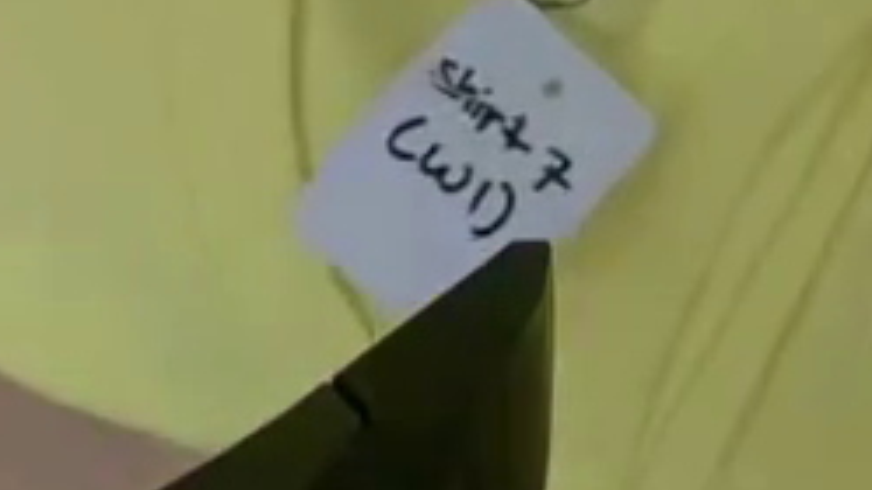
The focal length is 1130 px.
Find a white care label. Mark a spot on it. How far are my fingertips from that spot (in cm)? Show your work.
Where the fingertips would meet: at (710, 284), depth ≈ 10.9 cm
White care label: at (502, 134), depth ≈ 17.4 cm
Forward = object depth − fingertip depth = 17.4 − 10.9 = 6.5 cm
Right of the fingertips ≈ -2.6 cm
Down from the fingertips ≈ -1.2 cm
Total distance = √(forward² + right² + down²) = √(6.5² + (-2.6)² + (-1.2)²) = 7.1 cm
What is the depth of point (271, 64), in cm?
18.1
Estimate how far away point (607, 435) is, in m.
0.179
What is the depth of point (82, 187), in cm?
19.7
